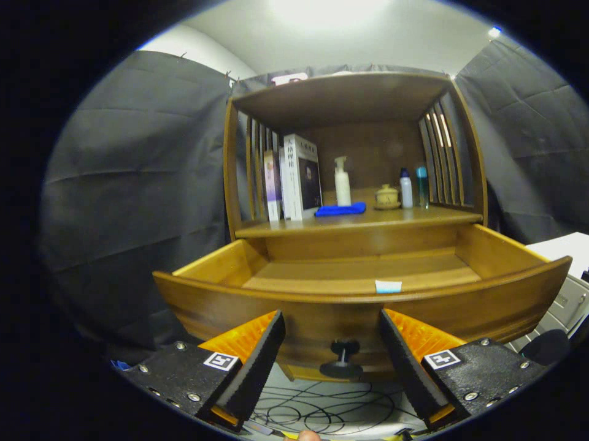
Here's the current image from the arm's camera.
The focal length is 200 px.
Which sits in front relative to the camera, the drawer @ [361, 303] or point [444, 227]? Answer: drawer @ [361, 303]
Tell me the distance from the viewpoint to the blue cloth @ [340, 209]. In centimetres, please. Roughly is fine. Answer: 56
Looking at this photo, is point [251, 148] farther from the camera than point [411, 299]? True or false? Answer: True.
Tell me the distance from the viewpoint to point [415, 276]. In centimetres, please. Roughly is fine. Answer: 31
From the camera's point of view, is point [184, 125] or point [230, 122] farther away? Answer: point [184, 125]
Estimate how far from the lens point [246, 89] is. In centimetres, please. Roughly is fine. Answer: 121
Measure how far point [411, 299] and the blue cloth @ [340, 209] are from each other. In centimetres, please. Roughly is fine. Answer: 45
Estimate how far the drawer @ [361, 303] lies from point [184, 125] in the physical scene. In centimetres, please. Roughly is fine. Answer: 127
